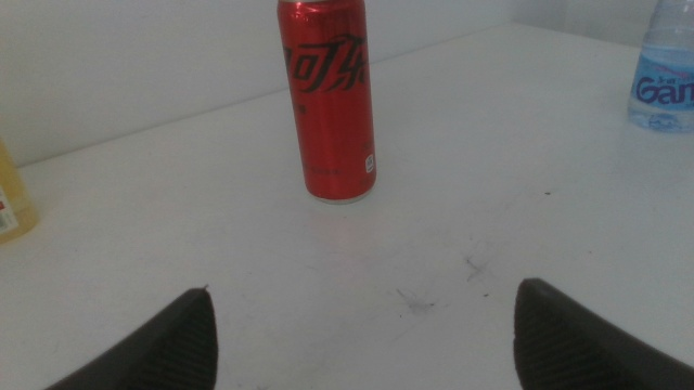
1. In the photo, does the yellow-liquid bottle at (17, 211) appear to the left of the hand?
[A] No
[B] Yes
B
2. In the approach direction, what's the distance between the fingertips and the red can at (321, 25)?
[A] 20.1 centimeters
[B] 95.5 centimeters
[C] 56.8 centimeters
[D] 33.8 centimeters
A
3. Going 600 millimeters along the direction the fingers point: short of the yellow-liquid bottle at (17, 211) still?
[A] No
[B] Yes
A
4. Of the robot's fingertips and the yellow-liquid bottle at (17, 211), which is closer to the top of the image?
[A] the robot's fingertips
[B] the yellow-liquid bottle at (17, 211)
B
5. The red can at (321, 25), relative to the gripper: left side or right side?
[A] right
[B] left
B
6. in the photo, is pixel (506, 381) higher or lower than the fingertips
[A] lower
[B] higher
A
